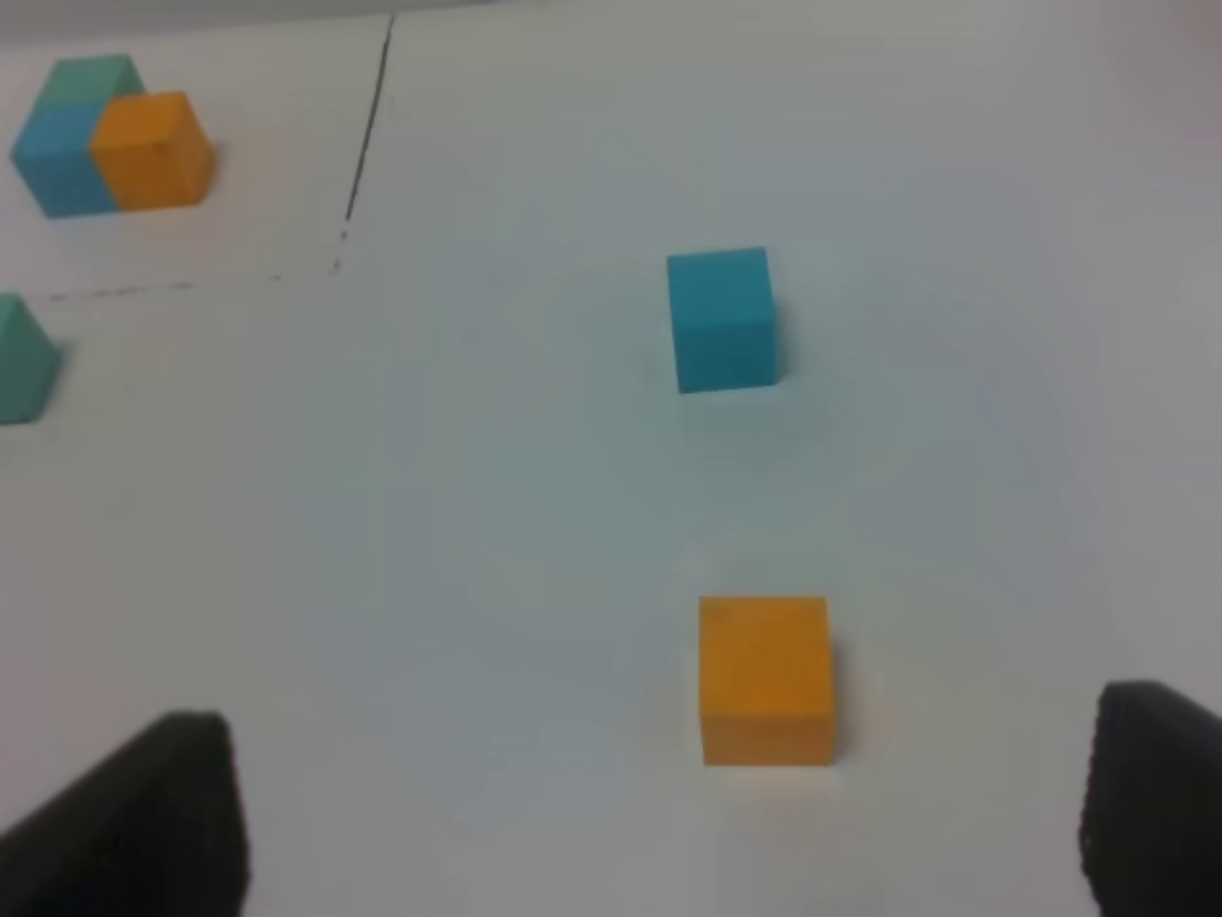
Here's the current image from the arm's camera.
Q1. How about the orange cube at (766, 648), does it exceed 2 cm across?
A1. Yep.

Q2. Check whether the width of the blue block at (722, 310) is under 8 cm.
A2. Yep.

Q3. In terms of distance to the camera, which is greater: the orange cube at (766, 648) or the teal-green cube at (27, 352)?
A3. The teal-green cube.

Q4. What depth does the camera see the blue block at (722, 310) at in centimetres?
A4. Roughly 44.7 cm.

